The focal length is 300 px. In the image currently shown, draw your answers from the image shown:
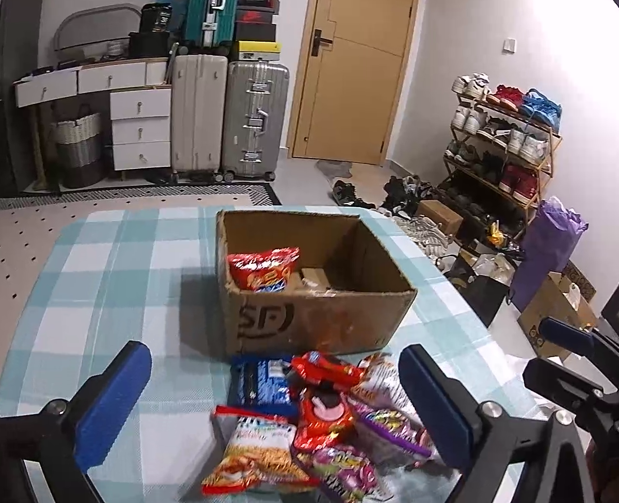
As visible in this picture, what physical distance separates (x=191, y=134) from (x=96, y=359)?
4.989 feet

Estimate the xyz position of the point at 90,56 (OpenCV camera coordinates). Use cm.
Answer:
(-130.3, -123.8, 117.2)

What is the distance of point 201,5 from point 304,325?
5.522 ft

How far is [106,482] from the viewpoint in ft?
0.51

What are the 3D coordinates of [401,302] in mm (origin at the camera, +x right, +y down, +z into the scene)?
(99, 54, 306)

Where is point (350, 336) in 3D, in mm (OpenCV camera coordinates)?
(46, 93, 321)

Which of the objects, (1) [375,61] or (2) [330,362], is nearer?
(2) [330,362]

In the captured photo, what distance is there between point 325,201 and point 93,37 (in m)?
1.88

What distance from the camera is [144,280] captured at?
0.38 m

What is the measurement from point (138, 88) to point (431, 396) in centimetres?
174.8

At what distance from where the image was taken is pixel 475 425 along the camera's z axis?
62mm

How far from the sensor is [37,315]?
26.6 cm

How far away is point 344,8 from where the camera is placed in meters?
1.70

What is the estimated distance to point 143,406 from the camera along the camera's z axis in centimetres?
23.4

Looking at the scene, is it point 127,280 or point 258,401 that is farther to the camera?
point 127,280

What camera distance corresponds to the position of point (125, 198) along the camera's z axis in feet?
4.46

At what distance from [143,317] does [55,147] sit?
1720 millimetres

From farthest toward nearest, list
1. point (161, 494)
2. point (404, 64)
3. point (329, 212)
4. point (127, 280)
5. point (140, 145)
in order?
1. point (404, 64)
2. point (140, 145)
3. point (329, 212)
4. point (127, 280)
5. point (161, 494)

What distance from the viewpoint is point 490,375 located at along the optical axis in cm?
35.4

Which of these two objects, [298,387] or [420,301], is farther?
[420,301]

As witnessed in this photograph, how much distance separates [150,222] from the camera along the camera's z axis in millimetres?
489

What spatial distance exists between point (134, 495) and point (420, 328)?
0.41 metres

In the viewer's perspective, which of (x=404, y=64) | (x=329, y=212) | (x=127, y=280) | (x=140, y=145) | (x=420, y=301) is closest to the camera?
(x=127, y=280)
